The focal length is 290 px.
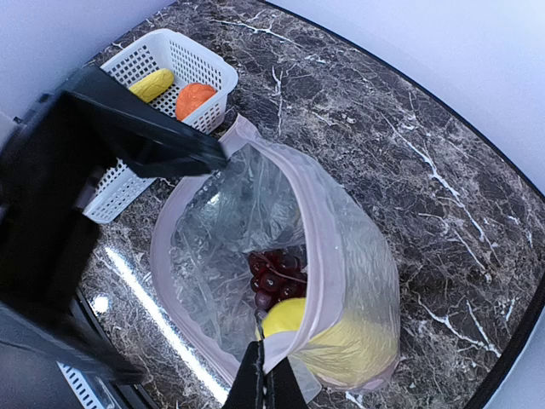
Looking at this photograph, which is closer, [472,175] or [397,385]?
[397,385]

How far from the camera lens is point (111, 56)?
2.040ft

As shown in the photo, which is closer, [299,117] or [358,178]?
[358,178]

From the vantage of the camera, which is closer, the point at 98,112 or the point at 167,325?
the point at 98,112

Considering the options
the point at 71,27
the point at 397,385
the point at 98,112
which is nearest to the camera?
the point at 98,112

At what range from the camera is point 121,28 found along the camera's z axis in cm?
65.9

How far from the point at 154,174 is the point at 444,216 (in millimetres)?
422

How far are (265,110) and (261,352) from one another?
462 millimetres

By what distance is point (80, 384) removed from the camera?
34.5 cm

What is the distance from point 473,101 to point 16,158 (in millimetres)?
622

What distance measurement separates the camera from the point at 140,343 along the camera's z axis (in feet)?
1.212

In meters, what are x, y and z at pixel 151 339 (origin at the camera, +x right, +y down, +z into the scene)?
(-0.164, 0.195, 0.371)

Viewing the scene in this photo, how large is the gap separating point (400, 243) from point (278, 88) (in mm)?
343

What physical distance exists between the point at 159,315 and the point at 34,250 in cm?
31.7

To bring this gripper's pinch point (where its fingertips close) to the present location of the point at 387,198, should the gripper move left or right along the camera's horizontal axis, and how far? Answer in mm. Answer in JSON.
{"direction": "right", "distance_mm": 186}

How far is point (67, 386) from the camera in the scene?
1.128ft

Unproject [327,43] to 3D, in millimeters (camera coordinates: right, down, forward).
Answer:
(134, -343, 549)

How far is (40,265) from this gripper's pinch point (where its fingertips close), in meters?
0.108

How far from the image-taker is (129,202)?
44.2cm

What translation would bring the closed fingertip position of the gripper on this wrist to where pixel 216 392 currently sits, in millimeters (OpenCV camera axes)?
(-65, 203, 245)

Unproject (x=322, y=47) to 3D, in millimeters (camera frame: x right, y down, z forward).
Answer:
(122, -331, 545)

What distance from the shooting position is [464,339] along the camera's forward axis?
324 mm

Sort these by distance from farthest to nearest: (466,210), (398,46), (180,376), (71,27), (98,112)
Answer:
(71,27), (398,46), (466,210), (180,376), (98,112)

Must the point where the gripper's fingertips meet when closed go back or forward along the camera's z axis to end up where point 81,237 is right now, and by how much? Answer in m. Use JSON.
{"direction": "forward", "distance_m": 0.033}

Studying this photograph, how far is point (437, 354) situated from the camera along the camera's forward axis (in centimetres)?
32.4

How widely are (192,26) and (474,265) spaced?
77.7 cm

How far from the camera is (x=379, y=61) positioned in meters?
0.520
